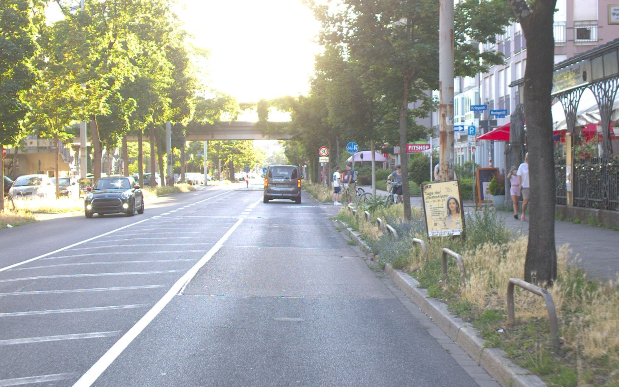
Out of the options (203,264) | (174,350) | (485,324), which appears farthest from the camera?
(203,264)

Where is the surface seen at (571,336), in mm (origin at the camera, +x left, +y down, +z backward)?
(-2071, 1140, -8655)

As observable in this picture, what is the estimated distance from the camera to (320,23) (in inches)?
982

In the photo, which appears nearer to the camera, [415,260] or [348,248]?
[415,260]

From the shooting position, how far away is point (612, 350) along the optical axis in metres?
8.04

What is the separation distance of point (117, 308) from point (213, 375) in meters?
4.09

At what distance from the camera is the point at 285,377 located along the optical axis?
333 inches

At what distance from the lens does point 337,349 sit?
969 cm

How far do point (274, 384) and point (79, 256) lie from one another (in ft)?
40.0

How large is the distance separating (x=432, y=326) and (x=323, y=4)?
14.6m

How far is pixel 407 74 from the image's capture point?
25223 millimetres

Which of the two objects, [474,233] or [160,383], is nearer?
[160,383]

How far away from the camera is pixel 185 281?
15.3 m

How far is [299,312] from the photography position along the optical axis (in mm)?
12460

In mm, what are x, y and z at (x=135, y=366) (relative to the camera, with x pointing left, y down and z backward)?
(1366, 1400, -8779)

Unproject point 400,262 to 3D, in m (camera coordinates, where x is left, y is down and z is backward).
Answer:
(-1.40, 1.10, -16.69)

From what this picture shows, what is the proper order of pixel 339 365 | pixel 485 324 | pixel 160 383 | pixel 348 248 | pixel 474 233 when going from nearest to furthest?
pixel 160 383
pixel 339 365
pixel 485 324
pixel 474 233
pixel 348 248

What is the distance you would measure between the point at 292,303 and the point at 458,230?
4.73 meters

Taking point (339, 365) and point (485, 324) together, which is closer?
point (339, 365)

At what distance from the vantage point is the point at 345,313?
1241 centimetres

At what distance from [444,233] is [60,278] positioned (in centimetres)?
593

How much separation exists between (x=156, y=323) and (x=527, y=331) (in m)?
3.87

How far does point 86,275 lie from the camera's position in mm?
15964
